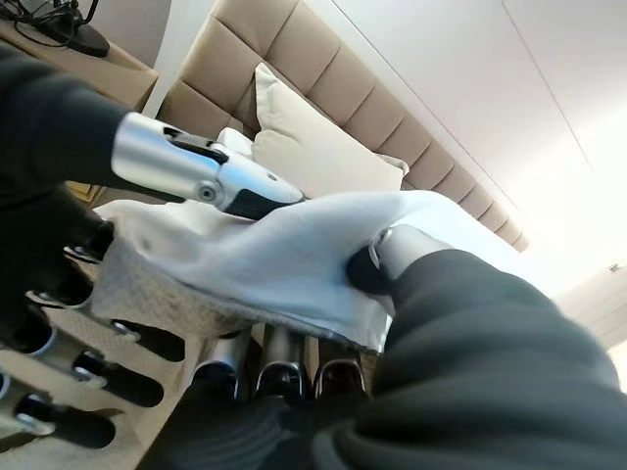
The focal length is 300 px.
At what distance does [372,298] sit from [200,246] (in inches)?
2.43

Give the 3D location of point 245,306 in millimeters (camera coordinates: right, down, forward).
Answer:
(-21, 20, 94)

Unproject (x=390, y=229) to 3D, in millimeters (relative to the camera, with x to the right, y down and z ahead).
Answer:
(25, -4, 99)

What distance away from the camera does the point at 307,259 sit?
9.7cm

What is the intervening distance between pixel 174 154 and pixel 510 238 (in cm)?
188.9

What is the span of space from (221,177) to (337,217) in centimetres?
3.7

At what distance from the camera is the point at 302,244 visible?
0.093m

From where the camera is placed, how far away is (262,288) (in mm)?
95

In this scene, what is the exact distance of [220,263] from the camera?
0.090 m

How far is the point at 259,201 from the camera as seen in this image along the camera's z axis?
0.299 ft

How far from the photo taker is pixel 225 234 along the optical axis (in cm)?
9.5

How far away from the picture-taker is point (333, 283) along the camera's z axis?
10.3 cm

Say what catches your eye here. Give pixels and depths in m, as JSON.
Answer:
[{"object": "white duvet", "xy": [283, 260], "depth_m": 0.094}]

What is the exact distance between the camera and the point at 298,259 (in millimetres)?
96

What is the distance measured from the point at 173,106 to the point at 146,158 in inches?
37.75
